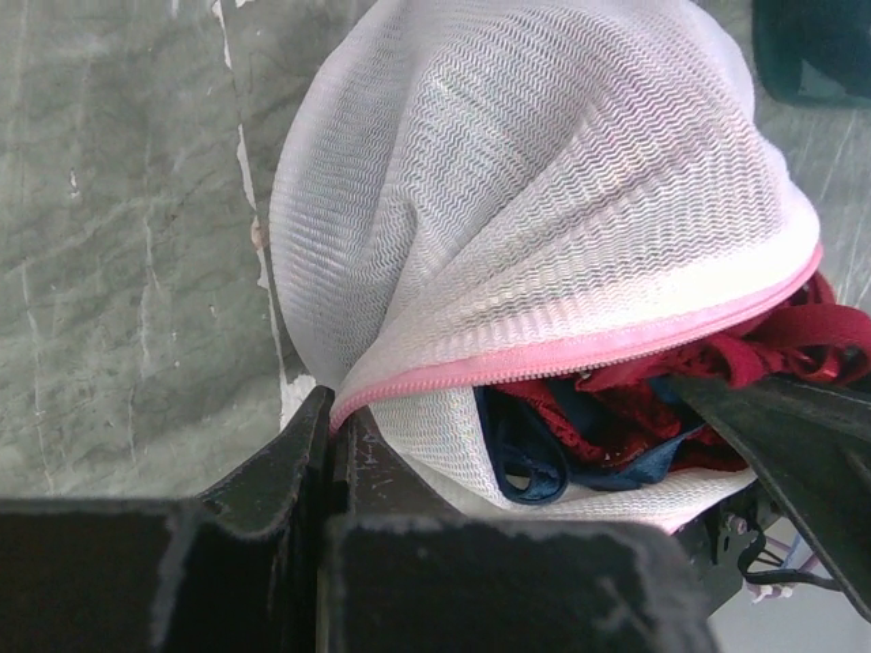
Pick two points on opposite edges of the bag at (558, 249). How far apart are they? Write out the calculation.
Real size: about 11.4 cm
Edge pixels: (310, 370), (770, 146)
Size in the image = sqrt((770 - 310)^2 + (370 - 146)^2) = 512 px
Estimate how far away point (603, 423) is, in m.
0.15
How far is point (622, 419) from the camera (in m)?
0.15
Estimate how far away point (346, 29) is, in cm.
18.9
